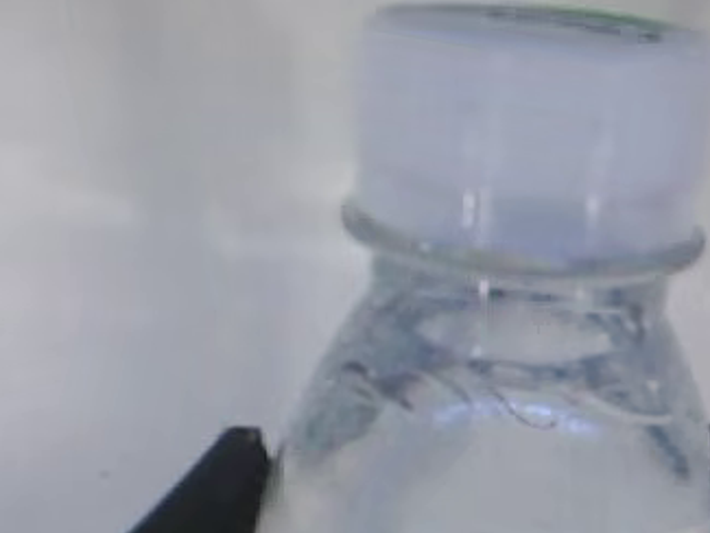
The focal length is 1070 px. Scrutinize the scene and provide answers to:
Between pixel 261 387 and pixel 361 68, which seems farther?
pixel 261 387

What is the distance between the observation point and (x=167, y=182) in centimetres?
19.2

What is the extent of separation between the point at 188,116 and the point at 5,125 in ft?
0.103

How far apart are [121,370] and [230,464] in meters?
0.102

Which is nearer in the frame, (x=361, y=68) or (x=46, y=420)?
(x=361, y=68)

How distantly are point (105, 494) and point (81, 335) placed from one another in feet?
0.109

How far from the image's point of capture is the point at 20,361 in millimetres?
208

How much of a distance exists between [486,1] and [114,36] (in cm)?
6.2

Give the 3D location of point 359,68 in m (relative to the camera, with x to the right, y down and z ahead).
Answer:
(0.001, -0.033, 0.179)

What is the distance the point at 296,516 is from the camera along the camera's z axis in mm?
108

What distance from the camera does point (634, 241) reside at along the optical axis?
17.7 cm

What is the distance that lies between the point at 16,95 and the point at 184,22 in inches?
1.26

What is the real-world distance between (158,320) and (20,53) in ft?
0.169

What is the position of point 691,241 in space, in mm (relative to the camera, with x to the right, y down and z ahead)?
(58, -4, 181)

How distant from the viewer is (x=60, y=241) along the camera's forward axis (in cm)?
19.8

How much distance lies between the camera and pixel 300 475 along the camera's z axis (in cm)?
11.1

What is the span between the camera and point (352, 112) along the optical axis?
18.3 centimetres

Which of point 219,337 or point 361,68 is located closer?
point 361,68

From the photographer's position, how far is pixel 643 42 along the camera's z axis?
16.9cm

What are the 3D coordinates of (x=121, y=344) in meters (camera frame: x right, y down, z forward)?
(-0.042, 0.014, 0.204)

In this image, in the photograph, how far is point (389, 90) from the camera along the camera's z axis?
0.177 metres
